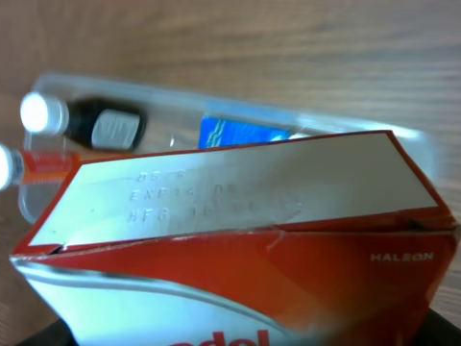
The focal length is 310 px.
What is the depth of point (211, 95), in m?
0.33
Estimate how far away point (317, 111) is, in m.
0.29
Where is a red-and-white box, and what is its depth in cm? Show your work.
Pixel: (277, 243)
Edge pixels: (22, 240), (459, 237)
Size in the image = √((459 - 22)² + (240 - 237)²) = 437 px
Real size ≈ 7.2 cm
Depth = focal length × real size / size in the image = 310 × 7.2 / 437 = 5.1 cm
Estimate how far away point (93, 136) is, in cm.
29.0
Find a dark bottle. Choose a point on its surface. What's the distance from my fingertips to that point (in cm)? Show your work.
Where the fingertips would meet: pixel (250, 286), depth ≈ 9.5 cm
Dark bottle: pixel (102, 123), depth ≈ 29.3 cm
Ahead = object depth - fingertip depth = 29.3 - 9.5 = 19.8 cm
Right of the fingertips ≈ -14.1 cm
Down from the fingertips ≈ -8.0 cm
Total distance = √(ahead² + right² + down²) = √(19.8² + (-14.1)² + (-8.0)²) = 25.6 cm
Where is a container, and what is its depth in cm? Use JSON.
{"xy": [179, 110], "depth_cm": 33.7}
